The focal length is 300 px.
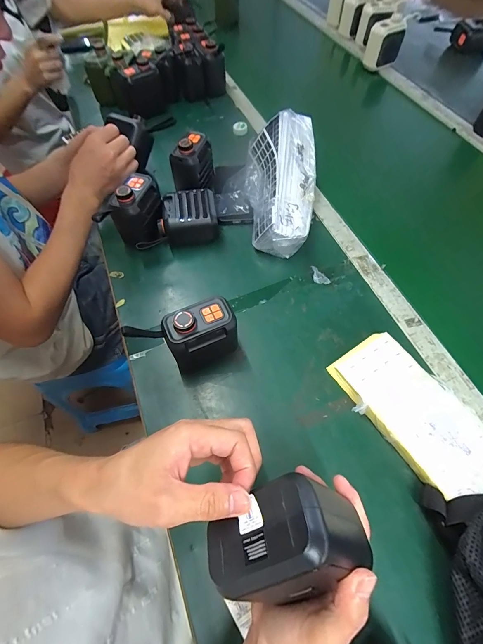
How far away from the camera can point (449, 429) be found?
348mm

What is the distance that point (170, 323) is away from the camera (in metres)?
0.352

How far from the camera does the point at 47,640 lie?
226mm

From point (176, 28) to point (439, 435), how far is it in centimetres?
102.9

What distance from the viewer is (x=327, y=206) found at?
0.572 metres

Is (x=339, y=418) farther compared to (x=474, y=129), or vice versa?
(x=474, y=129)

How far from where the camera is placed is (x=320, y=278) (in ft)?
1.627

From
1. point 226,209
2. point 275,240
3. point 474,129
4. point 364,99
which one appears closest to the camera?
point 275,240

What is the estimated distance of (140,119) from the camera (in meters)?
0.539

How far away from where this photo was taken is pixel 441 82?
35.97 inches

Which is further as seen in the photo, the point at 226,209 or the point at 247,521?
the point at 226,209

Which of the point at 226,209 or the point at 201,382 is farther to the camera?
the point at 226,209

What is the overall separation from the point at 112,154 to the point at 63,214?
125 millimetres

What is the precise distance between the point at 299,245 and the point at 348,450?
0.318 m

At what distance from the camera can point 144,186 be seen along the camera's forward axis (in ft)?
1.542

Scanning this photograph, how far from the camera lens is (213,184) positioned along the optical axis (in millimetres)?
609

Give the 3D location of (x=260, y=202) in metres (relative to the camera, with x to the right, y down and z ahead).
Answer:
(0.034, -0.212, 0.524)

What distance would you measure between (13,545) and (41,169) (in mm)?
656

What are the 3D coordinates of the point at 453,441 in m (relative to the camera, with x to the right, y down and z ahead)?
(0.245, 0.138, 0.343)

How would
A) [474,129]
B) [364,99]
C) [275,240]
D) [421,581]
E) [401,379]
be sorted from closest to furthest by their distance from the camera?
1. [421,581]
2. [401,379]
3. [275,240]
4. [474,129]
5. [364,99]

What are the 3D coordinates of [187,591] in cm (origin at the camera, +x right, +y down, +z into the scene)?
(-5.6, 27.8, 30.6)

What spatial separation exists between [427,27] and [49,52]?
1052 mm

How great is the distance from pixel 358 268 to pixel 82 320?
558 mm
